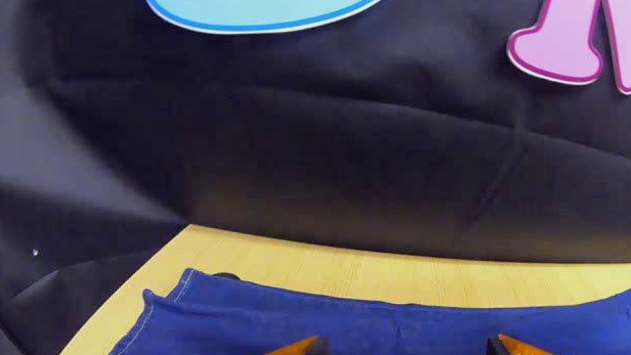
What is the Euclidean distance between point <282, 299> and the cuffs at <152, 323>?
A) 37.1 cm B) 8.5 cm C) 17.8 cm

C

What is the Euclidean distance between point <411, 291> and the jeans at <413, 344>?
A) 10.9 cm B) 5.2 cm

A

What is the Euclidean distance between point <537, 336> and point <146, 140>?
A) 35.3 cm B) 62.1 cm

B

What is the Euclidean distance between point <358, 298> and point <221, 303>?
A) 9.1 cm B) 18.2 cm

B

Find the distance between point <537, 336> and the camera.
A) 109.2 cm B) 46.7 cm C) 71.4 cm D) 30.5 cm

D

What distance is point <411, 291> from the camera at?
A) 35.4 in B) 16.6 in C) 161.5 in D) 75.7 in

B

